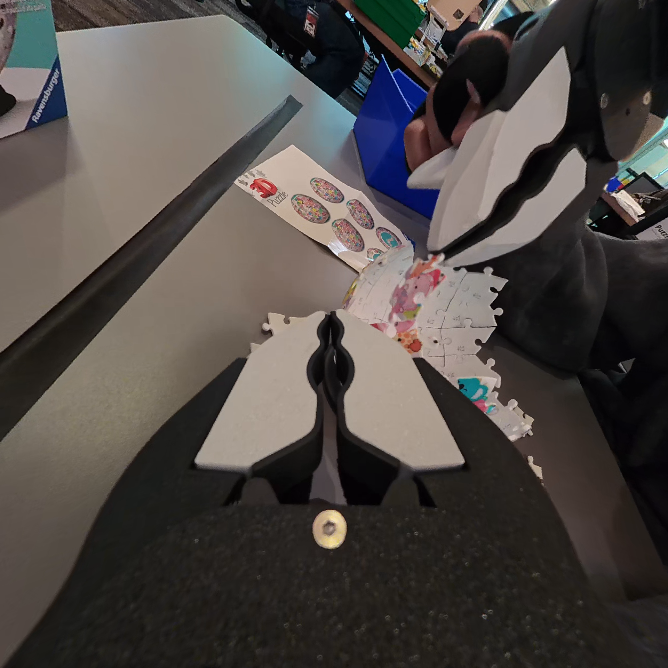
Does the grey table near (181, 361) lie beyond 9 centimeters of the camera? Yes
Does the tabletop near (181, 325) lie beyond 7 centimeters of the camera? Yes
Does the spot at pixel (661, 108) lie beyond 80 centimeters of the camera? Yes
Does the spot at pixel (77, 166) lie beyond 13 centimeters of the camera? Yes
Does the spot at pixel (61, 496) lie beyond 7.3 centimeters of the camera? Yes
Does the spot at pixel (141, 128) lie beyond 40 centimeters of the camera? No
